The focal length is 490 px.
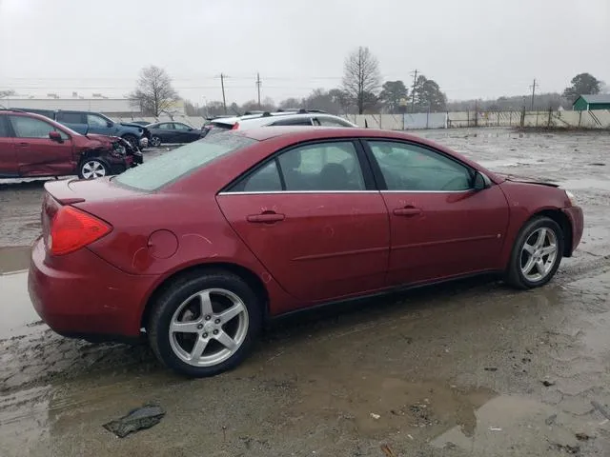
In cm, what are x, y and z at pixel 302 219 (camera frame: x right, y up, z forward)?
(-2, 6, 324)

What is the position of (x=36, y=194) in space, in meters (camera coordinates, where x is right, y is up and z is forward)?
(-5.38, 0.68, 9.75)

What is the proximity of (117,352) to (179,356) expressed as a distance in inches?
27.4

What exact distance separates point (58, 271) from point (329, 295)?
5.75 ft

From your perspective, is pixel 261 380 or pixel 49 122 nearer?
pixel 261 380

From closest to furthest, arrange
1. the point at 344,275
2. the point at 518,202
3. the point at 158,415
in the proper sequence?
the point at 158,415
the point at 344,275
the point at 518,202

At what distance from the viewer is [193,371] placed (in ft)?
10.0

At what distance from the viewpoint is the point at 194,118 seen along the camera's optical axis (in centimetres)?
5709

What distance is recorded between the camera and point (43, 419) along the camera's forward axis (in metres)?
2.70

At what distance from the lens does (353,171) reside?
360 cm

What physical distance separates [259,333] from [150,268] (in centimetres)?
118

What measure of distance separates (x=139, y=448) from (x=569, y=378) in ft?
8.52

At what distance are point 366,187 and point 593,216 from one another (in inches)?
232

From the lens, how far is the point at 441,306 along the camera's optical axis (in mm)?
4207

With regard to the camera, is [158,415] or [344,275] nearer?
[158,415]

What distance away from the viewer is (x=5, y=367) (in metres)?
3.23

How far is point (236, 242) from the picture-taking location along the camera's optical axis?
3035 millimetres

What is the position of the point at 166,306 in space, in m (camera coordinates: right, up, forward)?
(-0.82, -0.46, 2.88)

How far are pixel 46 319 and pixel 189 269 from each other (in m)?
0.89

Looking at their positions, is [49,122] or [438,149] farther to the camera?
[49,122]

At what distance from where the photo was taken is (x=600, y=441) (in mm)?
2500

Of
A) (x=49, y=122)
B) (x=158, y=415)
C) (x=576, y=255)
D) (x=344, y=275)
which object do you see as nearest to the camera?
(x=158, y=415)

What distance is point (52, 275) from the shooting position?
282 cm
